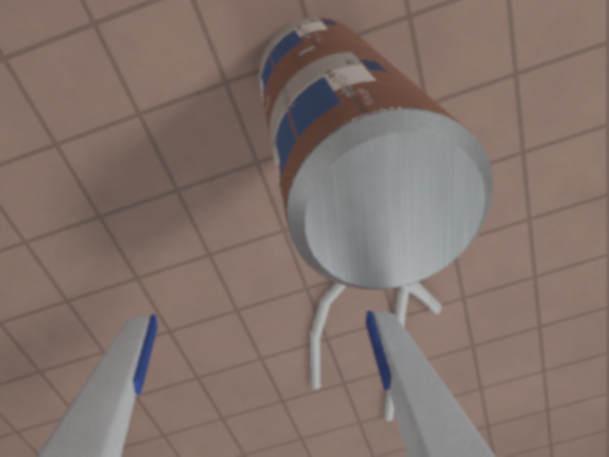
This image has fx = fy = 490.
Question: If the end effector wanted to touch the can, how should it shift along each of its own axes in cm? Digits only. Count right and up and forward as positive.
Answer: (+2.5, +5.0, -0.3)

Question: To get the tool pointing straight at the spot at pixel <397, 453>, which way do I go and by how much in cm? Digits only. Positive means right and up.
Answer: (+10.8, -26.7)

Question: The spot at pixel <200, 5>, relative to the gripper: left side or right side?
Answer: left

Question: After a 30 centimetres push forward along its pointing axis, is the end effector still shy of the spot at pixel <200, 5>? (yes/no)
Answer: No.

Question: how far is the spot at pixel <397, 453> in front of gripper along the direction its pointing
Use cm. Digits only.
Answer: 14.3

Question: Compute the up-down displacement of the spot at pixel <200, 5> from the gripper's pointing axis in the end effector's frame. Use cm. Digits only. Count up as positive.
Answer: +6.9

